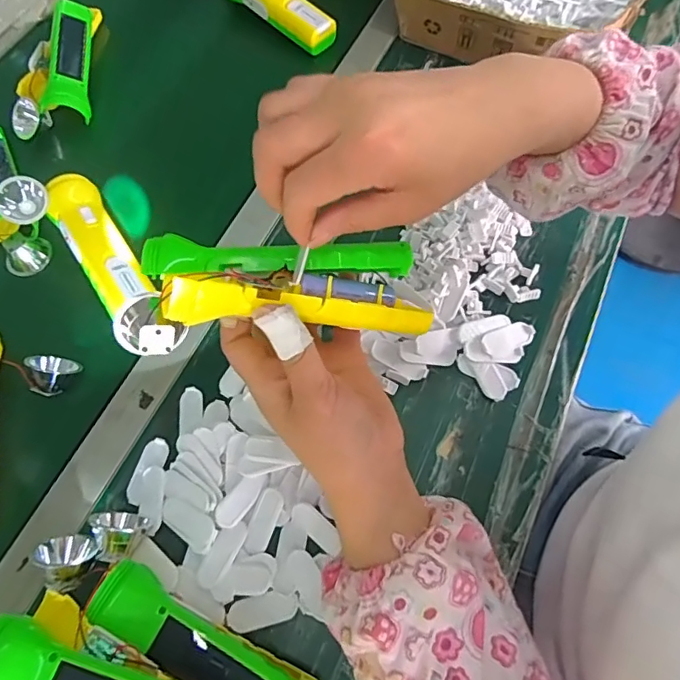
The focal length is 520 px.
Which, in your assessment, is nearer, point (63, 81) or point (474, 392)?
point (474, 392)

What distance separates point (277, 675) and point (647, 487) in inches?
9.66

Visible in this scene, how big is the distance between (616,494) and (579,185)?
19.4cm

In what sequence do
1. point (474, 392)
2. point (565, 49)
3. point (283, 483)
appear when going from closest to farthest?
point (565, 49), point (283, 483), point (474, 392)

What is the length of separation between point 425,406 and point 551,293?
0.15m

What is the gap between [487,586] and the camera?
1.062 ft

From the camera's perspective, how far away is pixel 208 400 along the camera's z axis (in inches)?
16.86

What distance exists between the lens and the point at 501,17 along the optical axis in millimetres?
519

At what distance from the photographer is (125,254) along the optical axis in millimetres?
458

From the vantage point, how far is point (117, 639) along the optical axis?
12.33 inches

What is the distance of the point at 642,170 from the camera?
0.34m

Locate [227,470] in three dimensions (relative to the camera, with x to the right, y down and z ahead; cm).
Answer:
(-8.6, 9.8, 39.9)

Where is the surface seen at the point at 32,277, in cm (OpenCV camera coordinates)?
(-30.5, -6.3, 49.7)

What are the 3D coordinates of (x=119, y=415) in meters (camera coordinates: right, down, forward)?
(-0.184, 0.062, 0.429)

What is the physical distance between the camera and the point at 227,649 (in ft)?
1.10

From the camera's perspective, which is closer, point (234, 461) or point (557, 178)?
point (557, 178)

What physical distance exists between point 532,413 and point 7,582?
0.42 meters

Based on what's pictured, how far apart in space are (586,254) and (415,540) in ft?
1.06

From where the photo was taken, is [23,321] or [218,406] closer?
[218,406]

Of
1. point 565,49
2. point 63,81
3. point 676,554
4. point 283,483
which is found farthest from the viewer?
point 63,81

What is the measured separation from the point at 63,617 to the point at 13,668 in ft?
0.11

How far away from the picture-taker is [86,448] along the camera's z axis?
422mm

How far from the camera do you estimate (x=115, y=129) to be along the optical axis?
611 millimetres
